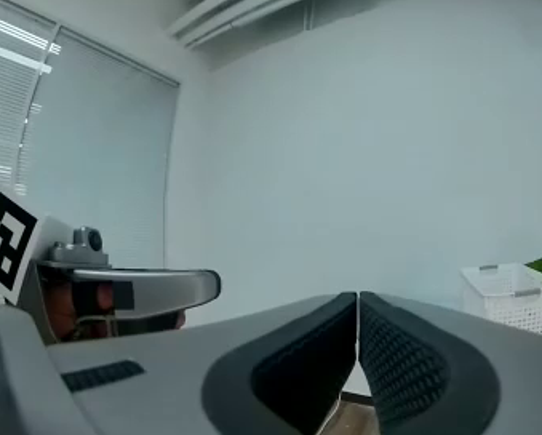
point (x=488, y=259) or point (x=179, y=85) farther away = Point (x=179, y=85).
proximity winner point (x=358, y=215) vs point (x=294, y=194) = Point (x=358, y=215).
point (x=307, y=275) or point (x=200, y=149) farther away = Point (x=200, y=149).
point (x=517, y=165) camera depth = 2.5 ft.
